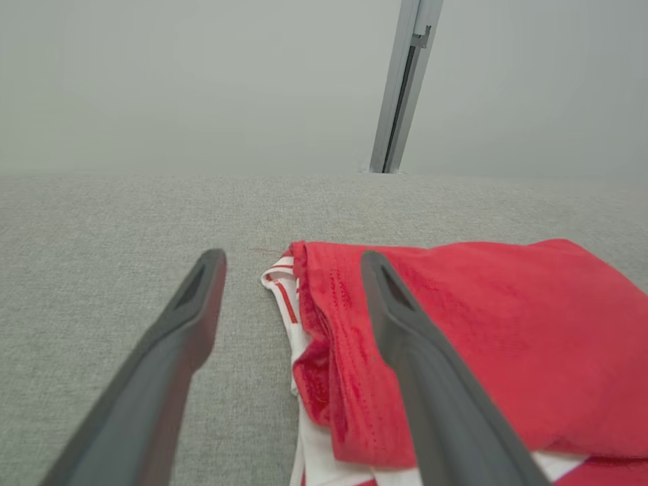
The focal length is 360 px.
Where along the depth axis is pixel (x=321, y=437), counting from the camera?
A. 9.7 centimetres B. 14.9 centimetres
B.
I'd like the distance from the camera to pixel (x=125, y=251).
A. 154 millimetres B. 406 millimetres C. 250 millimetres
C.
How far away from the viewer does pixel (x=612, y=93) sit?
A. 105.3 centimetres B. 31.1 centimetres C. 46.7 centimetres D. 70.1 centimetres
D.
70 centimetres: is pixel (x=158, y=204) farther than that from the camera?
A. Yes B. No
B.
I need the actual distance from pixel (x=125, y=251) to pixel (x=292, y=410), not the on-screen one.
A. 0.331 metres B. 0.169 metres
B.
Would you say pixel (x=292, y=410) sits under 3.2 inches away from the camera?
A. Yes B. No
B.
